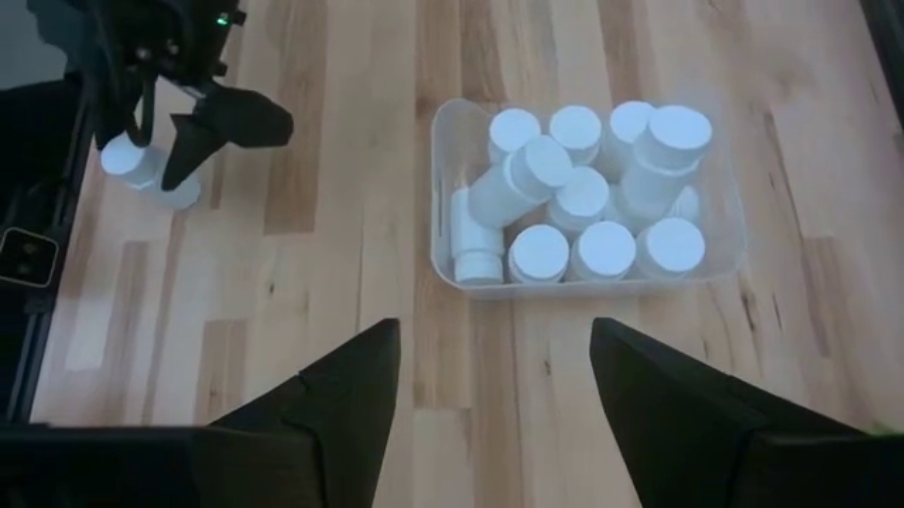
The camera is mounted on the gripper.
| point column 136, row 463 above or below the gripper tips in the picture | below |
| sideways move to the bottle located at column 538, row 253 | 4.4 cm right |
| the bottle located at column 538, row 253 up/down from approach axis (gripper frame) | 4.5 cm down |
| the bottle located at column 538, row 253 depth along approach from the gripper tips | 18.0 cm |
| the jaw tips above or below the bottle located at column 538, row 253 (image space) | below |
